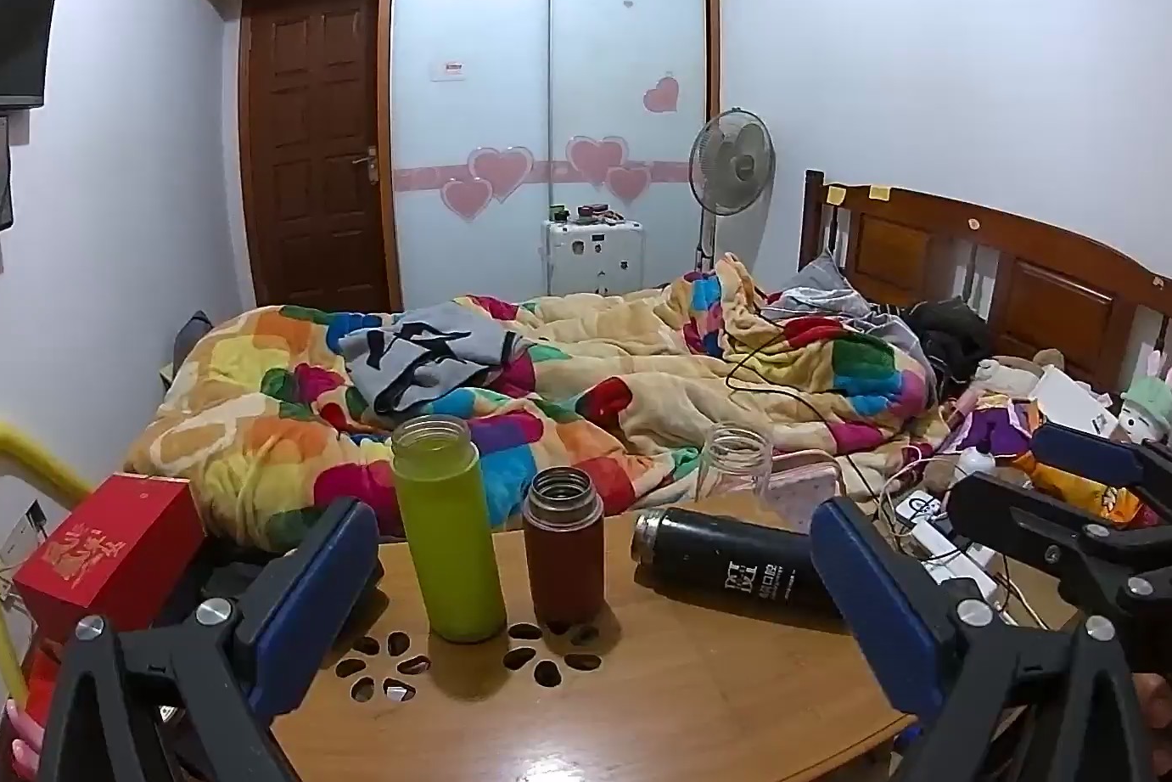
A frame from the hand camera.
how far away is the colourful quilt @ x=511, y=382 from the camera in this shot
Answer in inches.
It's roughly 37.2 in from the lens.
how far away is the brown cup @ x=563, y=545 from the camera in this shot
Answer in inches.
It's roughly 13.9 in from the lens.
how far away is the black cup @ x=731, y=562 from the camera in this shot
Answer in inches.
It's roughly 15.4 in from the lens.
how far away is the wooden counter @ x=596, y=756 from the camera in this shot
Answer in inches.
It's roughly 10.6 in from the lens.
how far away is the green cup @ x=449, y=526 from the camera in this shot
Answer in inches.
It's roughly 12.8 in from the lens.
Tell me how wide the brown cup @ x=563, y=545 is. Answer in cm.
I'd put it at 5.7 cm.
